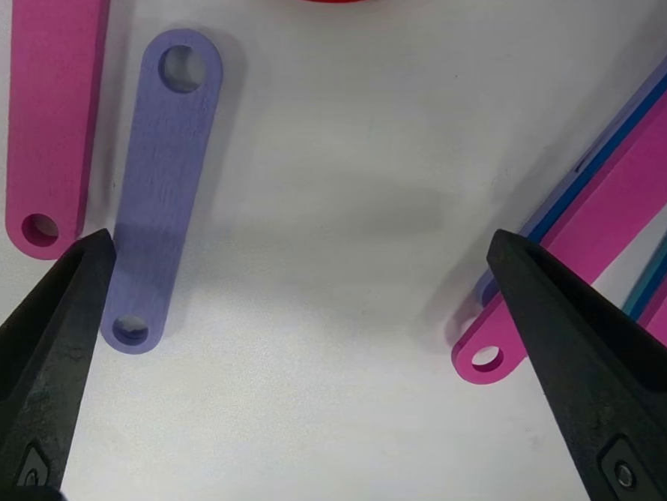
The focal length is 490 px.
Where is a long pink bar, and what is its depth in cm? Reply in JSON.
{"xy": [58, 32], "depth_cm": 10.3}
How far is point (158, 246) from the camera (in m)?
0.128
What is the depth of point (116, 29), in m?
0.109
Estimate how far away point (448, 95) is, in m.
0.119
